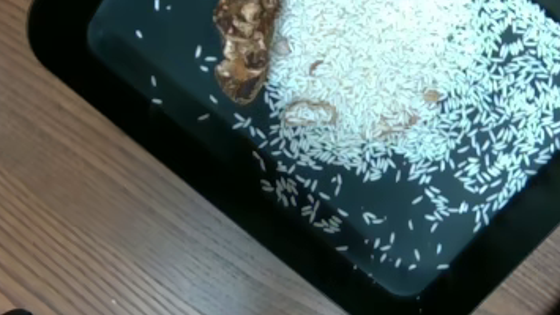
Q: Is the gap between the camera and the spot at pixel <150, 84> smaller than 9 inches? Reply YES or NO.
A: NO
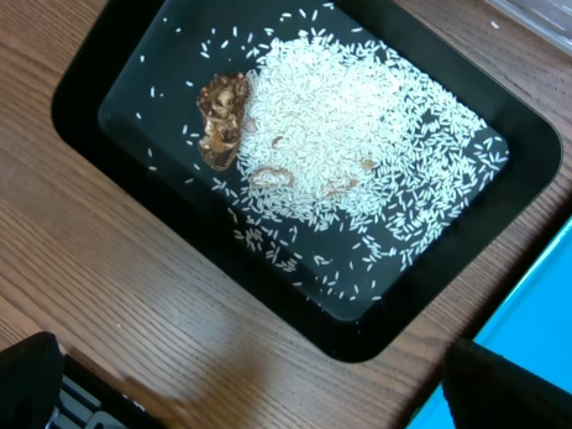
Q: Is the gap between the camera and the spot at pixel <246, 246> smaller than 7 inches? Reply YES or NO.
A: NO
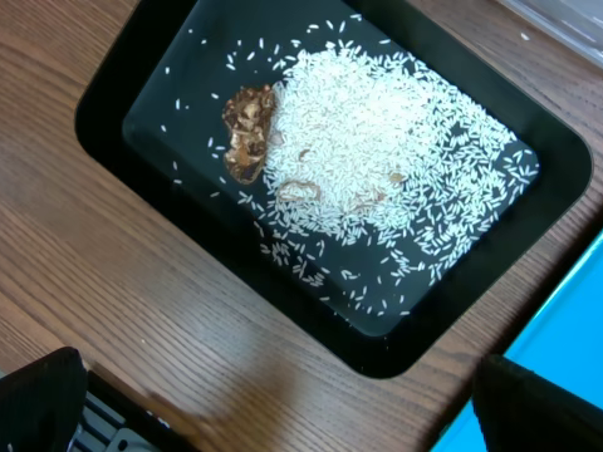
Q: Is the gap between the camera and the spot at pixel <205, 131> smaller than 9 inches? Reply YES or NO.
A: NO
